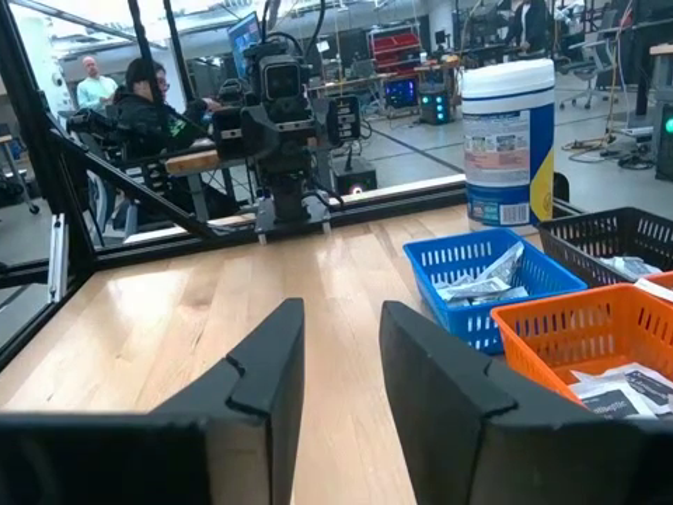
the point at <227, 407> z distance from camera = 2.3 inches
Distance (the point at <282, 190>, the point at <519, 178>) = 13.6 inches
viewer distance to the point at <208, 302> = 22.7 inches
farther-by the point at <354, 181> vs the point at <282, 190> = 62.2 inches
